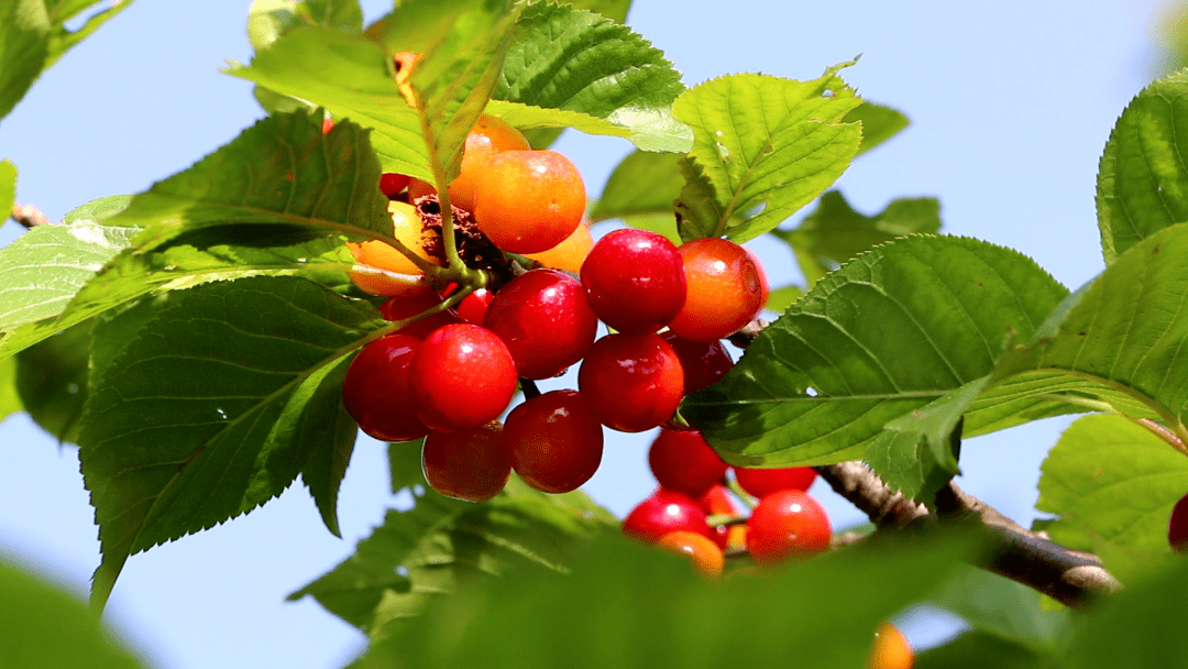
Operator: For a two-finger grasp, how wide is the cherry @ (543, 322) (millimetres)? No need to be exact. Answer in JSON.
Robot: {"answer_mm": 16}
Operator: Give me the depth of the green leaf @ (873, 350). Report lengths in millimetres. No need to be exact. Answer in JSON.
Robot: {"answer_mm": 246}
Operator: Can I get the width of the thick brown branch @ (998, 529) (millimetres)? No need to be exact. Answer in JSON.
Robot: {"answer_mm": 10}
